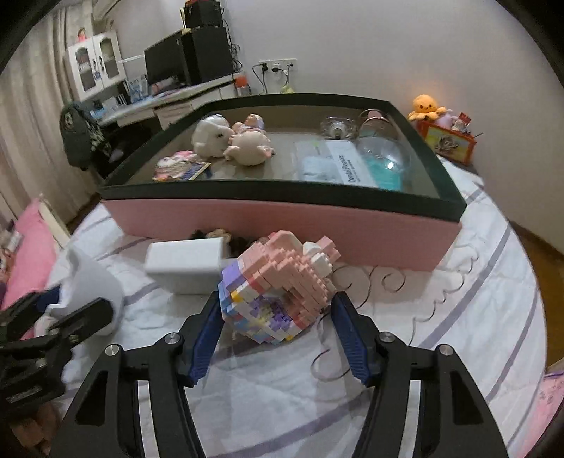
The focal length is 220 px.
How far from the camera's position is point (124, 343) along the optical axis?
0.358ft

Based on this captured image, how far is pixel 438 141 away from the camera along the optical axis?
0.78 m

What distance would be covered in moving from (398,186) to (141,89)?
234.5 centimetres

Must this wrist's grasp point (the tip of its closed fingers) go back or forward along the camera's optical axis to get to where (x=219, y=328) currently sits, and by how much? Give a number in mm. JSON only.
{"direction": "back", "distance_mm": 33}

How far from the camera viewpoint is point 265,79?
1.10m

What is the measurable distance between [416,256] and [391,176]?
0.08 m

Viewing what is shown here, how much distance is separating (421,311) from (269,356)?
0.311 feet

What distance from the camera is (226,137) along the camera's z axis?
226 millimetres

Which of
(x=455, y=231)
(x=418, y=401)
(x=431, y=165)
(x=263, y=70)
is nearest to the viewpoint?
(x=418, y=401)

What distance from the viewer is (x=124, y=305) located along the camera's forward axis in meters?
0.13

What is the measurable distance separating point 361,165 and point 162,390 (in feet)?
0.57

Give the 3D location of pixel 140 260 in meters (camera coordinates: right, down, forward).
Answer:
(-0.116, 0.016, 0.157)

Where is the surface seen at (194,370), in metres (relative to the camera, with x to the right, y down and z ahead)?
(-0.029, 0.046, 0.063)

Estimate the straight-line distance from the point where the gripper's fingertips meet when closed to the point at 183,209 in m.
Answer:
0.09

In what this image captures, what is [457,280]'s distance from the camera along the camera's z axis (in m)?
0.11

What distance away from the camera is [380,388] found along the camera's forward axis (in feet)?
0.17

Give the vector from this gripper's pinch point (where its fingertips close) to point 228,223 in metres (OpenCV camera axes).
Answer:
(-0.031, -0.048, 0.003)

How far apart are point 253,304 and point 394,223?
0.08 metres

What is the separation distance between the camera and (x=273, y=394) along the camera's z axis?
0.09m

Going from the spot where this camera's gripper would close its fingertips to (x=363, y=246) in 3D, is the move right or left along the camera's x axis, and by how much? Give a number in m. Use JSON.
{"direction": "right", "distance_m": 0.050}

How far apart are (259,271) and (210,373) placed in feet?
0.23

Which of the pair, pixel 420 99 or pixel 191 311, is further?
pixel 420 99

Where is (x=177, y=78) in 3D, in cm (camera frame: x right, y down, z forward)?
(-76.4, -124.6, 117.4)

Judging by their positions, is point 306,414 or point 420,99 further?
point 420,99

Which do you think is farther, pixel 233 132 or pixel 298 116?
pixel 298 116

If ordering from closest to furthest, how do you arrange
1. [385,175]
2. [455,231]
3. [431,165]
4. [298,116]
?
1. [455,231]
2. [431,165]
3. [385,175]
4. [298,116]

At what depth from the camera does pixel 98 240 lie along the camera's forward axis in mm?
181
